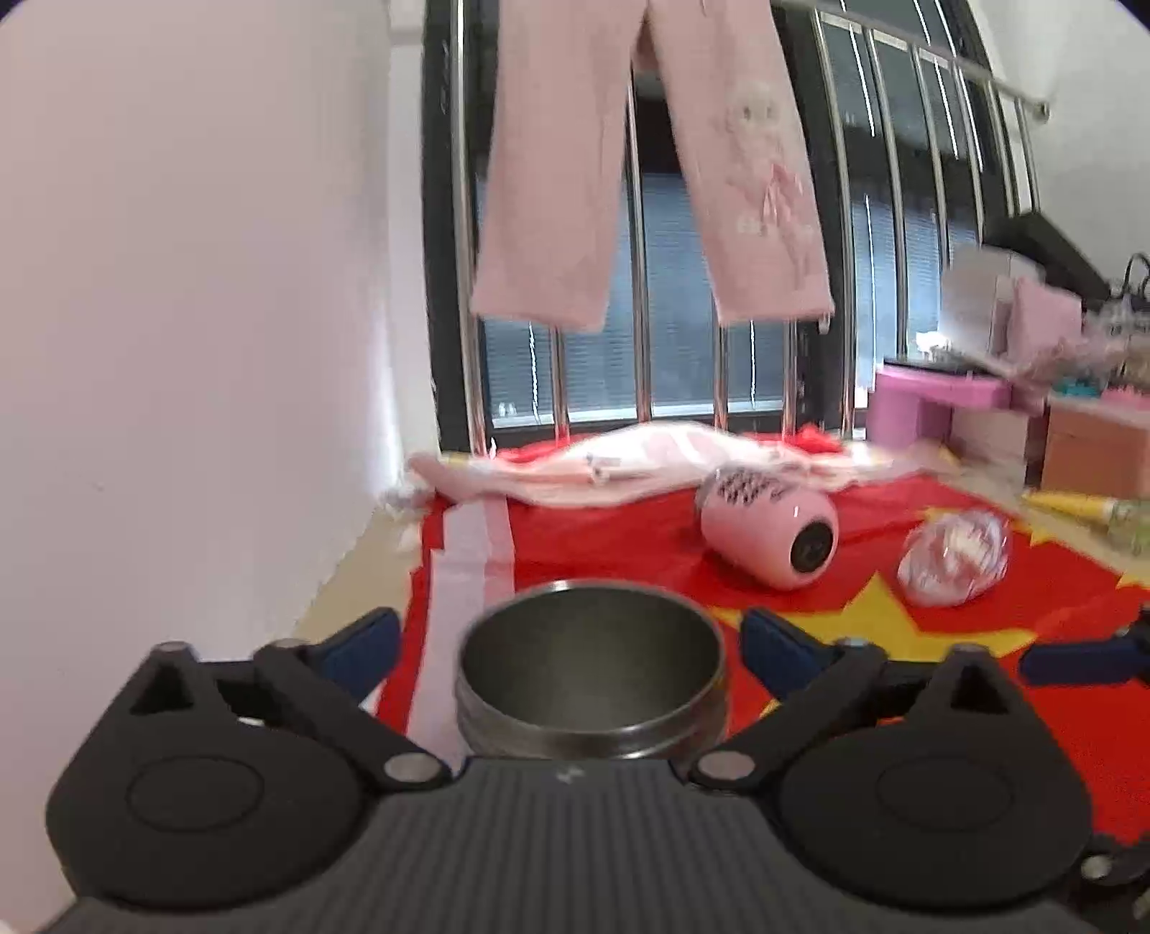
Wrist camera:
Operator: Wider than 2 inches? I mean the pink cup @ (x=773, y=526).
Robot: yes
